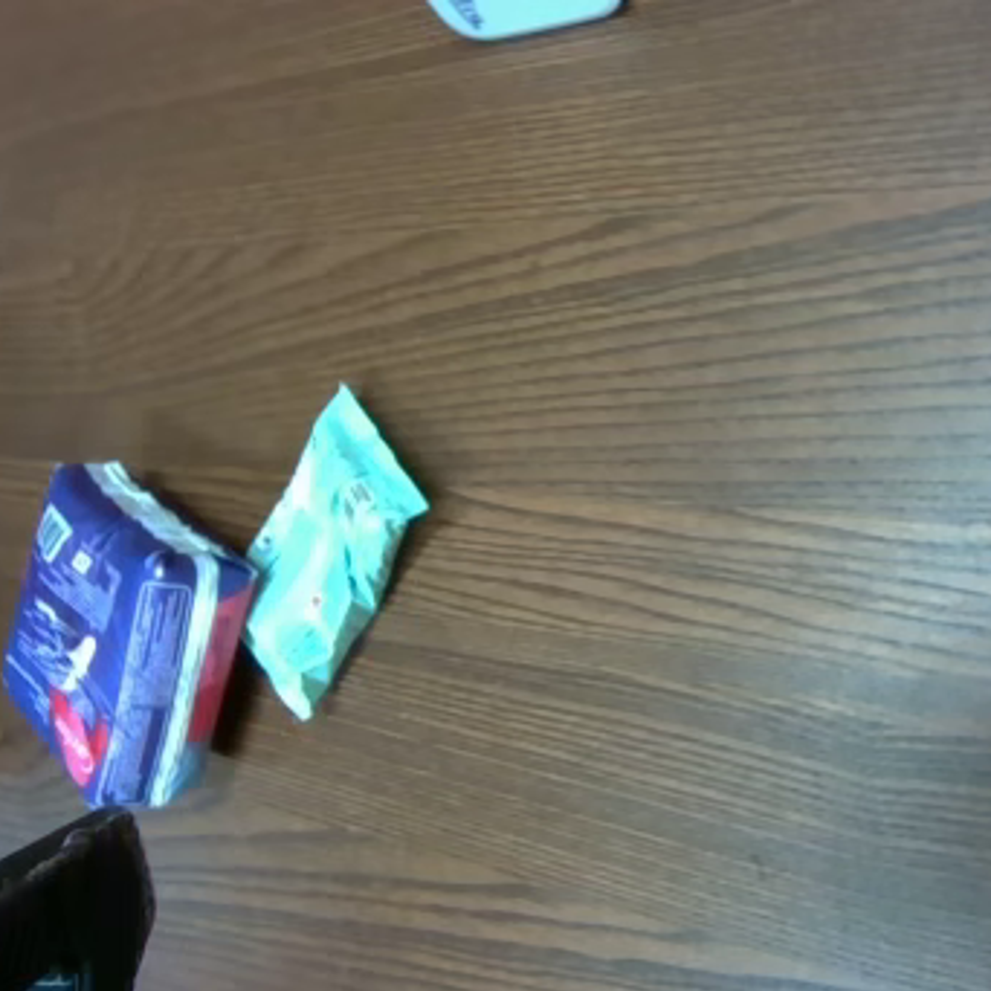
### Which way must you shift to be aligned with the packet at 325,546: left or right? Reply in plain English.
From what I can see, left.

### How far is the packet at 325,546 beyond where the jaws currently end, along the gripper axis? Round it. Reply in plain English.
Approximately 30 cm.

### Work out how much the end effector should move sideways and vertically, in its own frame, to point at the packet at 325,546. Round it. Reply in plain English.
It's 12 cm to the left and 12 cm down in the gripper's frame.

